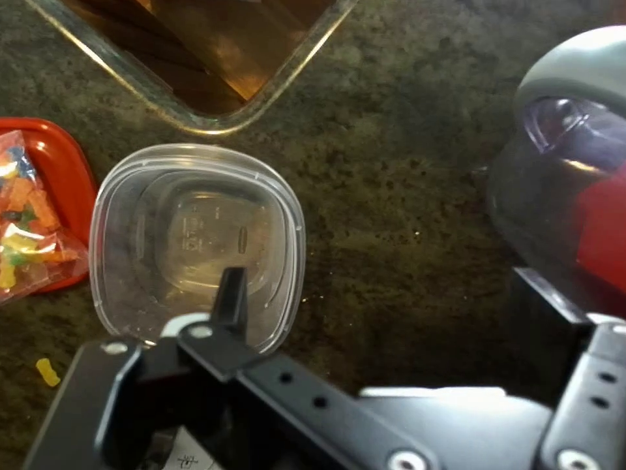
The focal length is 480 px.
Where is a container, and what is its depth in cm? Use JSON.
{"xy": [197, 235], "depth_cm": 43.0}
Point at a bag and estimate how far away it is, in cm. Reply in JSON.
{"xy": [3, 208], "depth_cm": 40.2}
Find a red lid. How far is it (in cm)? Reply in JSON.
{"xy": [58, 156], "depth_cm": 41.1}
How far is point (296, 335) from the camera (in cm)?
45.6
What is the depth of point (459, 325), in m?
0.445
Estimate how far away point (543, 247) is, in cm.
29.4
